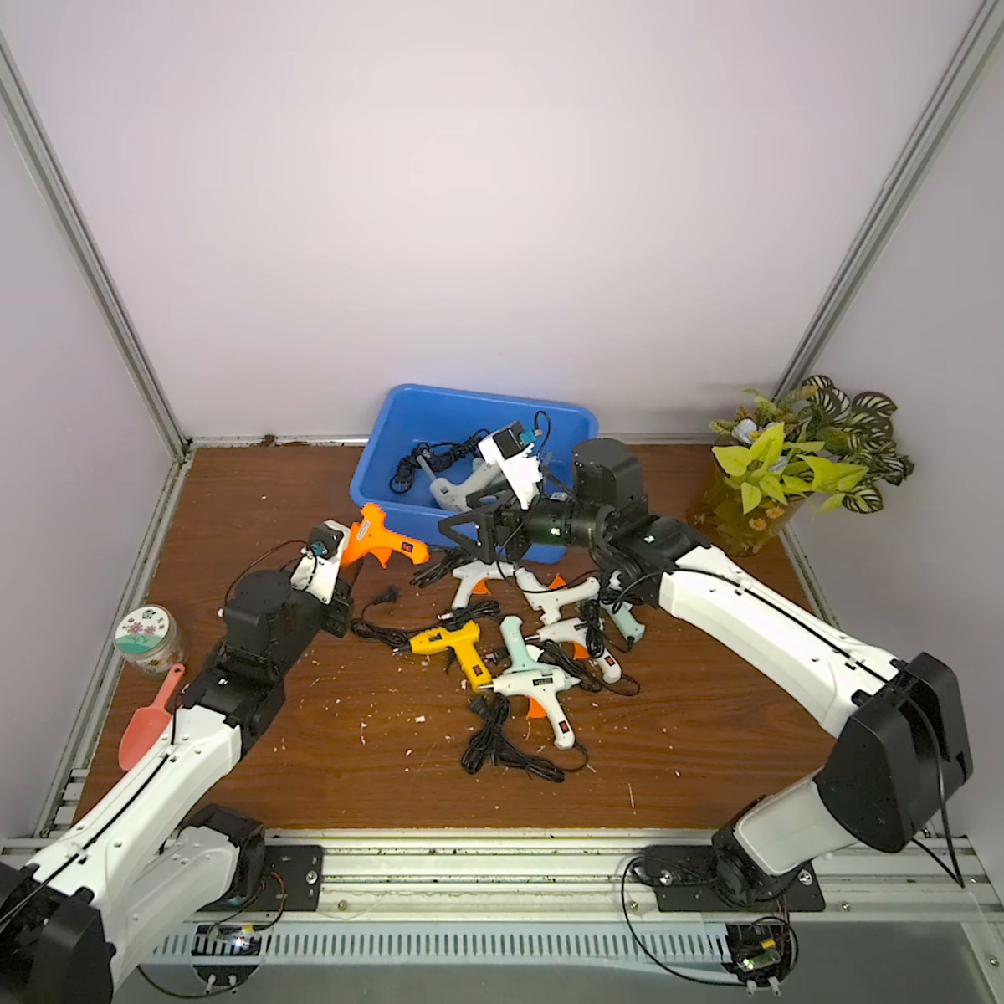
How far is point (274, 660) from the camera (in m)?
0.644
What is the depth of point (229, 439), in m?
1.292
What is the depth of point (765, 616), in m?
0.507
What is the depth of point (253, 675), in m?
0.631
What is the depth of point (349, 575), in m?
0.772
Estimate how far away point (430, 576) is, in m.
0.798
